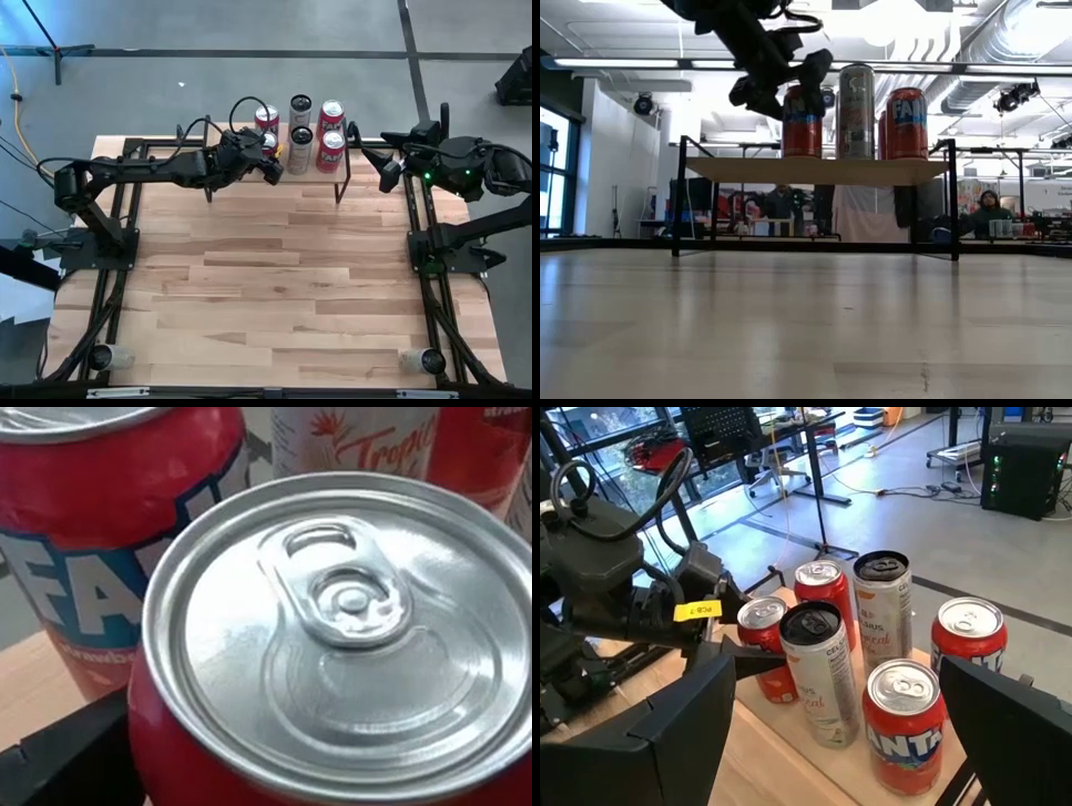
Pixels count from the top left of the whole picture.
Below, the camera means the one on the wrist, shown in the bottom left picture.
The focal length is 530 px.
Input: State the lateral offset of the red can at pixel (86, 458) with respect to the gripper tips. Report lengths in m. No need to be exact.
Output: Left: 0.05 meters
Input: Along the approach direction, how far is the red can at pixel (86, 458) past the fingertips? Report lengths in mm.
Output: 8 millimeters
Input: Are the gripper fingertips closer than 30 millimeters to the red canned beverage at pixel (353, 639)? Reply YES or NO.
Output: NO
